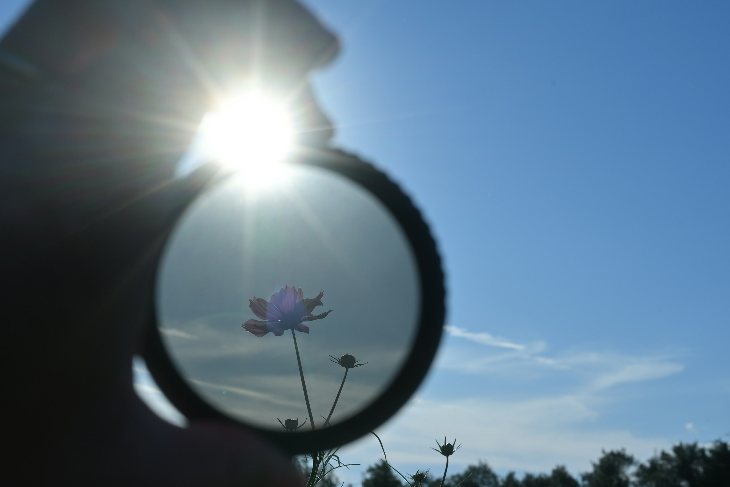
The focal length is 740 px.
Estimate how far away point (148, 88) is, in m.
0.363
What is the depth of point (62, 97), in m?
0.358
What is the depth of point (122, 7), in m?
0.374
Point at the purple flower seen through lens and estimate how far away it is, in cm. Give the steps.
Pixel: (283, 313)
Edge pixels: (241, 324), (331, 309)
Apparent size = √((331 - 241)² + (324 - 309)²) = 91 px
True size ≈ 6.9 cm
Depth = focal length · true size / apparent size = 740 · 6.9 / 91 = 56.1 cm
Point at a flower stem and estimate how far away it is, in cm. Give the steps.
Pixel: (302, 380)
Edge pixels: (293, 328), (312, 430)
Apparent size = √((312 - 293)² + (430 - 328)²) = 104 px
True size ≈ 7.4 cm
Depth = focal length · true size / apparent size = 740 · 7.4 / 104 = 52.7 cm
